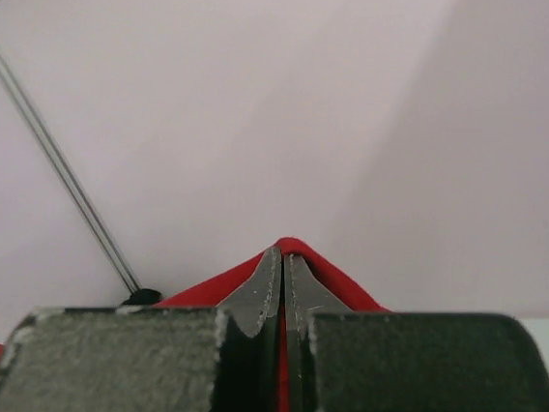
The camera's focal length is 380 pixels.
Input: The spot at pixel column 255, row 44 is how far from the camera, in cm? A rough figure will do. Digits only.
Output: 64
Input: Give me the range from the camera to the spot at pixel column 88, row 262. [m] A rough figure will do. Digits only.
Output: 1.00
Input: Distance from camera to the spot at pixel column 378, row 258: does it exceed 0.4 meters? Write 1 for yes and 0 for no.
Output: 1
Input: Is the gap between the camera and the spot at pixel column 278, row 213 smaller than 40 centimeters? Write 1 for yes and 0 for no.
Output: 0
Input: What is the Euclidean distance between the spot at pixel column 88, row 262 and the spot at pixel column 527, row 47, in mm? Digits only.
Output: 1043
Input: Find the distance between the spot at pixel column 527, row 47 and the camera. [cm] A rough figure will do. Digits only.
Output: 51
